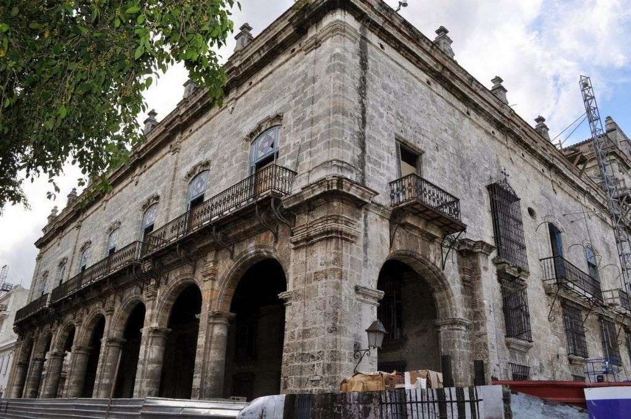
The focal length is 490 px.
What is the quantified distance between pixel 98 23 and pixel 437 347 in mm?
10072

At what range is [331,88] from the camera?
11.3m

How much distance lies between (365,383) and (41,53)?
6.42 meters

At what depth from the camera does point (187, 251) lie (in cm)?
1316

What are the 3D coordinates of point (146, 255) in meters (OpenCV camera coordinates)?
(-4.88, 1.33, 14.25)

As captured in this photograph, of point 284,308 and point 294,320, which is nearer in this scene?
point 294,320

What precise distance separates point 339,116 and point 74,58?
5.58 metres

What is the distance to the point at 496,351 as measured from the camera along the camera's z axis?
11844mm

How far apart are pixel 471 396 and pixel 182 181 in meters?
13.7

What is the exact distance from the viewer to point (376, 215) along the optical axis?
34.8 feet

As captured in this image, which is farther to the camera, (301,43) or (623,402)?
(301,43)

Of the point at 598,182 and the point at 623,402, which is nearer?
the point at 623,402

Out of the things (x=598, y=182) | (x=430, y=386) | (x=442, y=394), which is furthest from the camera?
(x=598, y=182)

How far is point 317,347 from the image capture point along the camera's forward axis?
8.88 m

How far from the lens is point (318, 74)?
39.0 feet

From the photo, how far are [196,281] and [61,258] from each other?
50.3 feet

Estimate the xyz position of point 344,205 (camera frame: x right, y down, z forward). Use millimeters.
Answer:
(574, -74, 9891)

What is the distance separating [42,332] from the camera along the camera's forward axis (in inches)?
867

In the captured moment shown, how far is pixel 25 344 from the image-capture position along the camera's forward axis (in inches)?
954

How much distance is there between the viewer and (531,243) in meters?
15.6

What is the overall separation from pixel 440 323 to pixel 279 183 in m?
4.95

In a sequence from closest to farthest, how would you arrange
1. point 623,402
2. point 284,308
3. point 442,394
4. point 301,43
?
point 623,402 → point 442,394 → point 301,43 → point 284,308

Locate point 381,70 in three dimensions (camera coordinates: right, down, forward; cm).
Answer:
(168, -357, 1267)
